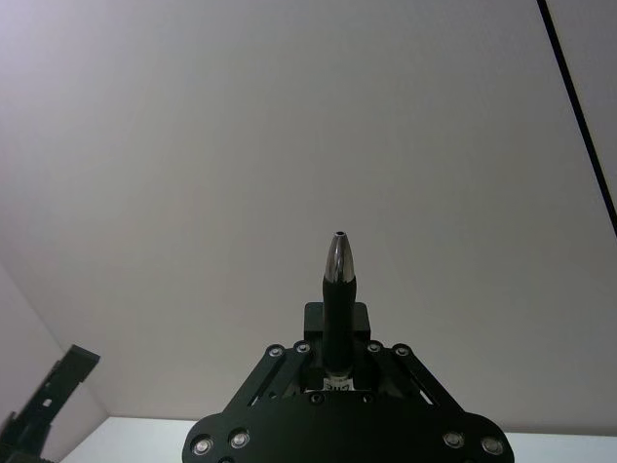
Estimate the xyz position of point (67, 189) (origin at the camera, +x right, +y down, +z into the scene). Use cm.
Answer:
(-35.7, -6.2, 56.6)

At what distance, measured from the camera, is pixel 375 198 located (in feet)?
1.132

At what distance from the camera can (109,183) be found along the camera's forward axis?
51.5 cm

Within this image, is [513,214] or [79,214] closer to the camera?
[513,214]

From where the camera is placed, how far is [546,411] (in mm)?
355

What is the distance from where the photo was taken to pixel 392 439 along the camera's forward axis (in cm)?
10.3

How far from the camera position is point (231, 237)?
17.75 inches

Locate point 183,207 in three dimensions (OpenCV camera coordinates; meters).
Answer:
(-0.152, -0.030, 0.467)

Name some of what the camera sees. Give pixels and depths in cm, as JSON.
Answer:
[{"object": "pen", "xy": [338, 302], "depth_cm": 13.9}]

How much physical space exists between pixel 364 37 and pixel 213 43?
0.147 meters

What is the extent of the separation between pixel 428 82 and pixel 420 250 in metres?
0.144

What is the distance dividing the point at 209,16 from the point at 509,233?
1.054 ft

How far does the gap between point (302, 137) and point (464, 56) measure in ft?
0.488

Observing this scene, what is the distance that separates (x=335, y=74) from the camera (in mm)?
314

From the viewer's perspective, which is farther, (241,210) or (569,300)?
(241,210)

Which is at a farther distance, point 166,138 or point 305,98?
point 166,138

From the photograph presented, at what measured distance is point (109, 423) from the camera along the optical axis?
82.5 cm

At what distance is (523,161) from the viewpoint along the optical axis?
27.8cm
